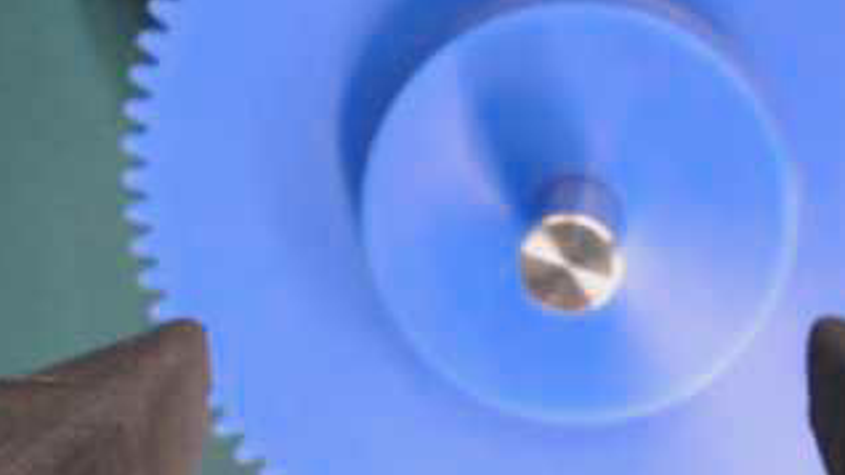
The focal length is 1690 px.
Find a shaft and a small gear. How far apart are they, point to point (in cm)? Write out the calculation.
Shaft: pixel (569, 256), depth ≈ 19.9 cm
Small gear: pixel (593, 157), depth ≈ 21.4 cm
Gap in the image plane ≈ 1.3 cm
Depth gap = 21.4 - 19.9 = 1.5 cm
Straight-line distance = sqrt(gap in the image plane^2 + depth gap^2) = sqrt(1.3^2 + 1.5^2) = 2.0 cm
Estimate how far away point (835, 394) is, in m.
0.148
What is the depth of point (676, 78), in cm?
21.1
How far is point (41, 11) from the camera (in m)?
0.272
